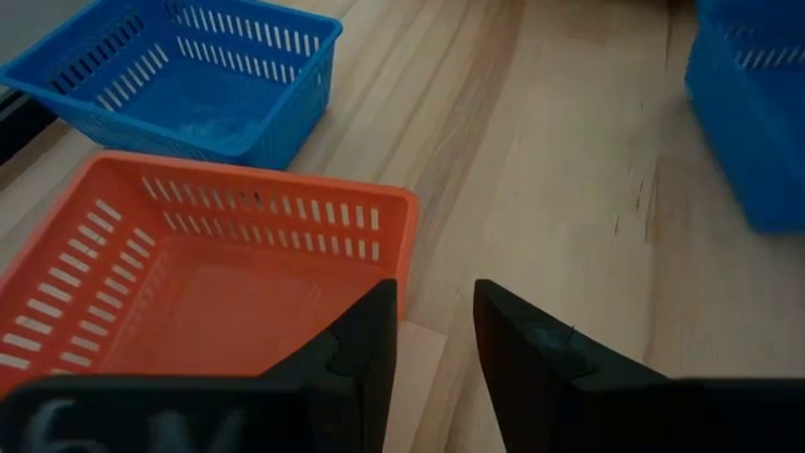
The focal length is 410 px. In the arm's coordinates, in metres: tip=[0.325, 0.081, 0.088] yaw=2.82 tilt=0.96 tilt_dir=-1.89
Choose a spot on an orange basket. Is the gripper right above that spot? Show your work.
Orange basket: pixel (194, 263)
Spot straight below the gripper: (427, 390)
Offset right in the picture ≈ -0.123 m
Offset up in the picture ≈ 0.063 m
Picture right, in the arm's axes = (cos(yaw), sin(yaw)) = (cos(2.82), sin(2.82)) = (-0.949, 0.316)
Picture up, in the arm's axes = (-sin(yaw), cos(yaw)) = (-0.316, -0.949)
Move = offset right × picture right + offset up × picture up = -0.123 × (-0.949, 0.316) + 0.063 × (-0.316, -0.949) = (0.097, -0.099) m
New position = tip + move = (0.325, 0.081) + (0.097, -0.099) = (0.422, -0.018) m
Distance to move = √(0.097² + (-0.099)²) = 0.139 m
Lined up (within 0.02 m)? 0.139 ≥ 0.02, so no
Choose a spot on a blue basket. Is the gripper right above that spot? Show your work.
Blue basket: pixel (189, 77)
Spot straight below the gripper: (427, 390)
Offset right in the picture ≈ -0.167 m
Offset up in the picture ≈ 0.211 m
Picture right, in the arm's axes = (cos(yaw), sin(yaw)) = (cos(2.82), sin(2.82)) = (-0.949, 0.316)
Picture up, in the arm's axes = (-sin(yaw), cos(yaw)) = (-0.316, -0.949)
Move = offset right × picture right + offset up × picture up = -0.167 × (-0.949, 0.316) + 0.211 × (-0.316, -0.949) = (0.092, -0.253) m
New position = tip + move = (0.325, 0.081) + (0.092, -0.253) = (0.417, -0.172) m
Distance to move = √(0.092² + (-0.253)²) = 0.269 m
Lined up (within 0.02 m)? 0.269 ≥ 0.02, so no
